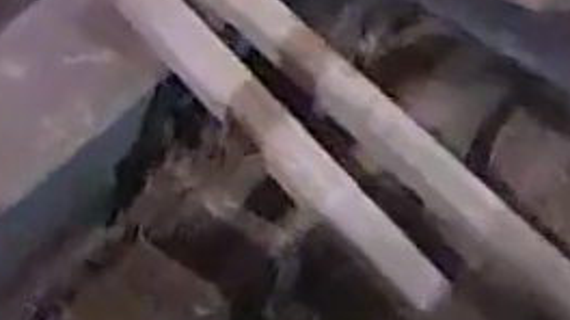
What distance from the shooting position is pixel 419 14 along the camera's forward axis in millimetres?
1623

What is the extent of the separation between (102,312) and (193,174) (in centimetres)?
18.1

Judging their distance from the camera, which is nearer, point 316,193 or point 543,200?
point 316,193

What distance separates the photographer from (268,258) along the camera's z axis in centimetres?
140.2

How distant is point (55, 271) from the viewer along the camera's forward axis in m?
1.37

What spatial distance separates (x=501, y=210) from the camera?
1.36 m

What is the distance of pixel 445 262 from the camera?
4.536ft

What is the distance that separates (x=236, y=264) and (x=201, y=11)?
0.28 metres

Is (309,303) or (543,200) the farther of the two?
(543,200)

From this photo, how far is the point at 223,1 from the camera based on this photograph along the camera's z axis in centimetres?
136.7

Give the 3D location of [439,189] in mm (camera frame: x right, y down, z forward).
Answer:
(166, 31, 1364)

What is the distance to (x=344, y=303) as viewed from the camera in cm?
138.6

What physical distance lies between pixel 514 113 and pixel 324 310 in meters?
0.39

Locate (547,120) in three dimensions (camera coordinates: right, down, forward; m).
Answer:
(0.331, -0.050, 1.594)

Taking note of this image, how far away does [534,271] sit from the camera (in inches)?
53.46

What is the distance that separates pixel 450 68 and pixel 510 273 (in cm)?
34.4

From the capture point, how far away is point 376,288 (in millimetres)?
1369

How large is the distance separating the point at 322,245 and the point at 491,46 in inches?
15.48

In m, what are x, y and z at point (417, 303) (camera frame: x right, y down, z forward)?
(0.142, 0.153, 1.352)

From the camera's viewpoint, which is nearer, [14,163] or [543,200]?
[14,163]

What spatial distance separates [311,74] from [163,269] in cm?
27.1
